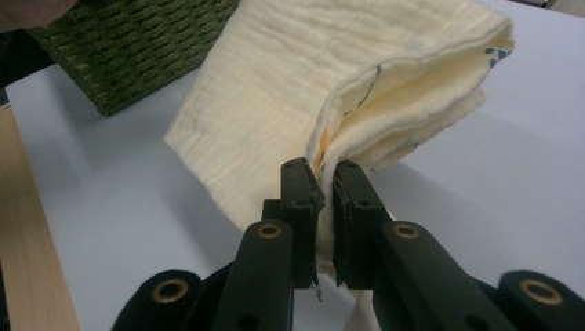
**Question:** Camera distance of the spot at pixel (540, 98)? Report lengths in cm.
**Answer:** approx. 24.6 cm

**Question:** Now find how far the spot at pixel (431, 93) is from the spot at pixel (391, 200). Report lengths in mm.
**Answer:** approx. 111 mm

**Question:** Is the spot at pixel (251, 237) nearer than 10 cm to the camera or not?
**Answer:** yes

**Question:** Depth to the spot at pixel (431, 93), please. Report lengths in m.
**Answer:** approx. 0.111 m

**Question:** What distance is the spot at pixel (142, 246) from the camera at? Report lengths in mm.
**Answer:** approx. 217 mm

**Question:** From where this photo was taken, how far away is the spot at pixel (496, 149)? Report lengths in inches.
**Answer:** approx. 8.8 in

